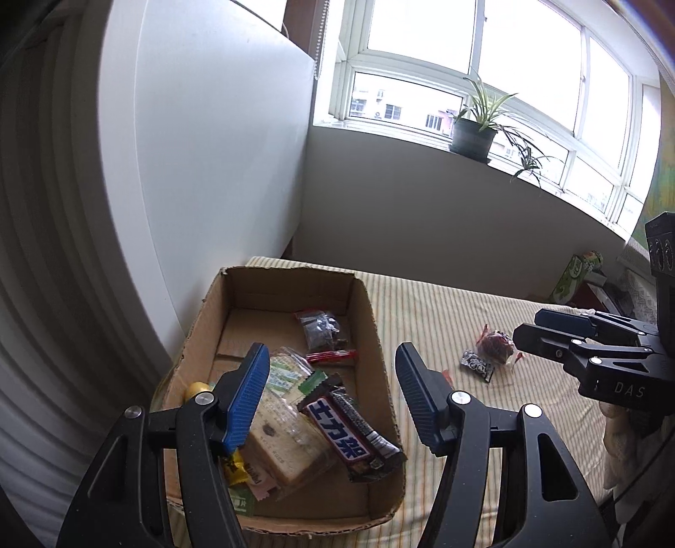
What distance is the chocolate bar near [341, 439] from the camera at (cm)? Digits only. 15
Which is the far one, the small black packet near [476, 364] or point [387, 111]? point [387, 111]
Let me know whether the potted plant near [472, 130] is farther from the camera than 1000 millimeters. No
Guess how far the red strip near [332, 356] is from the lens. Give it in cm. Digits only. 26
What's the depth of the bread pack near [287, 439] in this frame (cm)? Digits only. 16
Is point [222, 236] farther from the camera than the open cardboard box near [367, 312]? Yes
